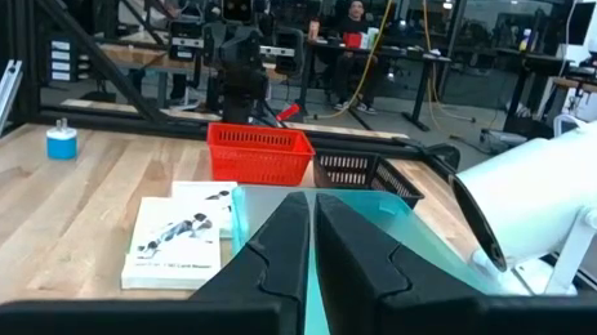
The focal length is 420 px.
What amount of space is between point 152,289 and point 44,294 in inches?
3.32

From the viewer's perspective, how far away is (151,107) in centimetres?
71.8

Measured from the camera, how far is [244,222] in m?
0.433

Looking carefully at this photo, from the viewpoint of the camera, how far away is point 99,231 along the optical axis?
16.79 inches

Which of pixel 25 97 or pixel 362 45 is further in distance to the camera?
pixel 362 45

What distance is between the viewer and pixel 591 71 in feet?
11.553

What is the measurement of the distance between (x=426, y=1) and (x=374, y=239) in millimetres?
4807

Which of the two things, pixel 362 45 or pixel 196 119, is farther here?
pixel 362 45

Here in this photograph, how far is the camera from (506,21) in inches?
178.74

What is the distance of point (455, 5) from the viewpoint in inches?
175.23

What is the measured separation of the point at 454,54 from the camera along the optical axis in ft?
15.117

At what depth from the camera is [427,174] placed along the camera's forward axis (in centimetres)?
75.3

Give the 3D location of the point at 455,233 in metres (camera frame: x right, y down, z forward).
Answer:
(0.201, 0.084, 0.552)

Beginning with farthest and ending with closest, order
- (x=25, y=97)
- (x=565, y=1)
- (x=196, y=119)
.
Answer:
(x=565, y=1), (x=196, y=119), (x=25, y=97)

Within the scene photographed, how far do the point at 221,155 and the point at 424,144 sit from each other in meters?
0.439

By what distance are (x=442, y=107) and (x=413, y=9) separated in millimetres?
1169

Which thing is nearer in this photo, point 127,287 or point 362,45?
point 127,287

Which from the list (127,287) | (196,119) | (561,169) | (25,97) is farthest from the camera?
(196,119)

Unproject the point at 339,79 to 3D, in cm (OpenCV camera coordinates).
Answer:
(40.6, -88.4, 417.3)

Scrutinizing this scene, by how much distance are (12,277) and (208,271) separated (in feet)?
0.534

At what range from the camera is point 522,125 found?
4.085m

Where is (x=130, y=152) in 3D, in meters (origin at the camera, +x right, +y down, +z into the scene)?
(-0.261, -0.023, 0.638)

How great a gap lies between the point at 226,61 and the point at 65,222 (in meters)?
0.274
